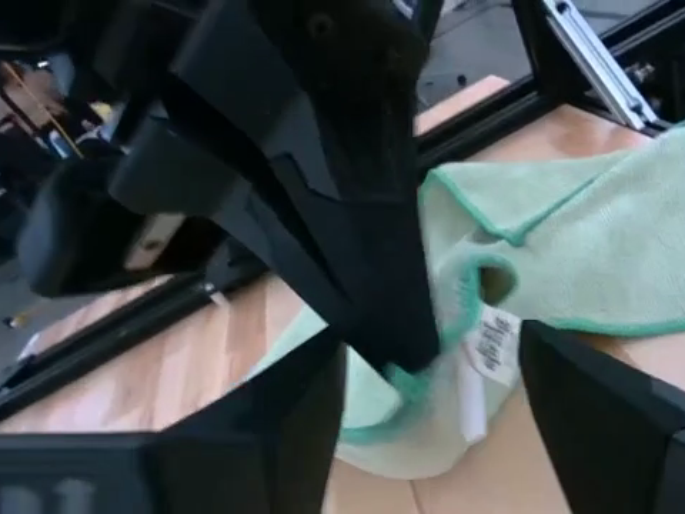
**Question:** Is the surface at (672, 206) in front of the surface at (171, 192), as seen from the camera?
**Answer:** no

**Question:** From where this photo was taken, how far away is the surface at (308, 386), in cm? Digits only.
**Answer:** 7.4

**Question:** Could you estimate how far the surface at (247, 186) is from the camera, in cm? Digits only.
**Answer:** 10.6

